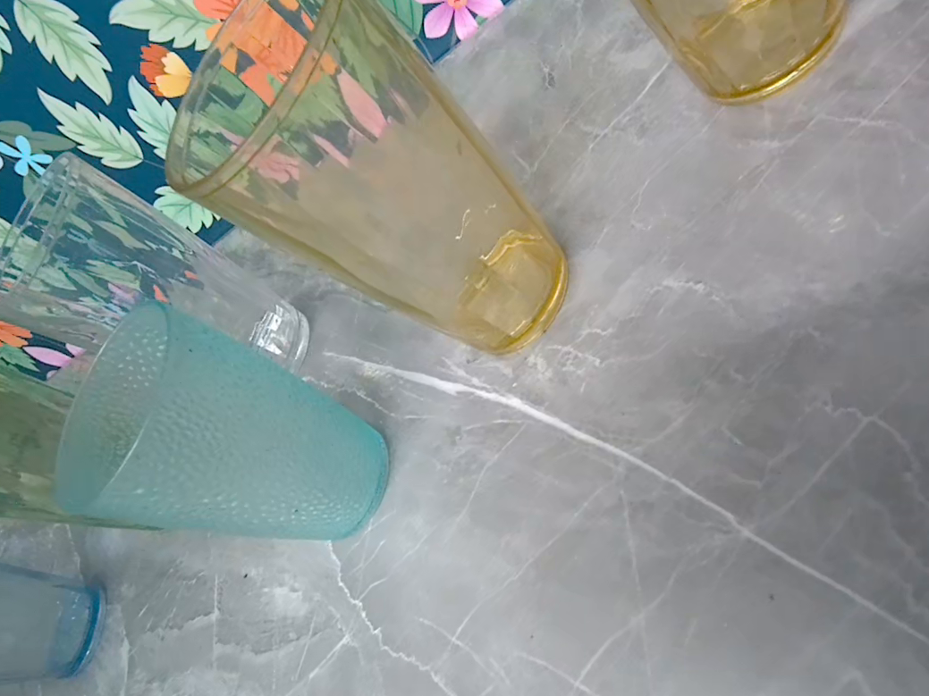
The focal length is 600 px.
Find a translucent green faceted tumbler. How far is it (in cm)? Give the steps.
Location: (203, 440)
Edges: (210, 529), (245, 345)
Size in the image = √((245 − 210)² + (529 − 345)²) = 187 px
True size ≈ 7.0 cm
Distance = focal length × true size ÷ size in the image = 600 × 7.0 ÷ 187 = 22.5 cm
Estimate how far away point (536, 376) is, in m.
0.262
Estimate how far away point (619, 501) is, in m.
0.220
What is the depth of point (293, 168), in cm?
16.9
